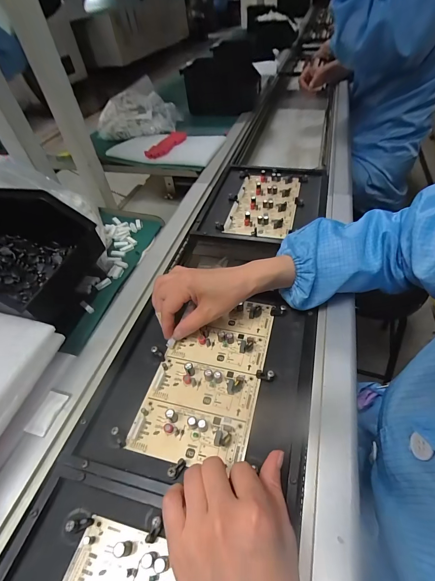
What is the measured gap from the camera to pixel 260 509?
0.556 ft

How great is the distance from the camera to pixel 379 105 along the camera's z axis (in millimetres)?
990

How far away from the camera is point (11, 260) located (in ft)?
1.419

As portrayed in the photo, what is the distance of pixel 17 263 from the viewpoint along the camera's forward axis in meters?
0.432

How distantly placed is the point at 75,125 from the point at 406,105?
3.281 ft

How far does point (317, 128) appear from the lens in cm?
121.0

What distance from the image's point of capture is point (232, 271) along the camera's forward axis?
0.343m

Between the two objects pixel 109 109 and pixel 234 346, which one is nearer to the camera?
pixel 234 346

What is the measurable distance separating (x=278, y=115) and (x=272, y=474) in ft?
4.513

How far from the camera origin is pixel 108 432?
297mm

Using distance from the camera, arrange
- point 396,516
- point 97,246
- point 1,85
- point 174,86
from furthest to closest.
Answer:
point 174,86
point 1,85
point 97,246
point 396,516

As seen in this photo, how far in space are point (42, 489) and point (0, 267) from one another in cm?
30.4

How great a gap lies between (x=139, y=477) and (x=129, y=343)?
161 millimetres

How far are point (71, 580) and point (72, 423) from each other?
13.1 cm

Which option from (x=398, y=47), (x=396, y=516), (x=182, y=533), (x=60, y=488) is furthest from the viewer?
(x=398, y=47)

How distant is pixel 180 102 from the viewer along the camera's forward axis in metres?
1.415

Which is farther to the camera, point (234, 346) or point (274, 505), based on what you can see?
point (234, 346)

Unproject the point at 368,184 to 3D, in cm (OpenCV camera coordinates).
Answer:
(56.6, -38.6, 105.9)

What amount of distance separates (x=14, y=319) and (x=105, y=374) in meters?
0.115

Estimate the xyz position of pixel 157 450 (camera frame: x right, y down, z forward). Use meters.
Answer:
(-0.062, 0.169, 0.283)

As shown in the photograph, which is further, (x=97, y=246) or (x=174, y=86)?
(x=174, y=86)

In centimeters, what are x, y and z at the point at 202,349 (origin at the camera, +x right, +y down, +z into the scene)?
(-1.8, 8.0, 36.2)

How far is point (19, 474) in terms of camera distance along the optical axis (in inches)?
10.62
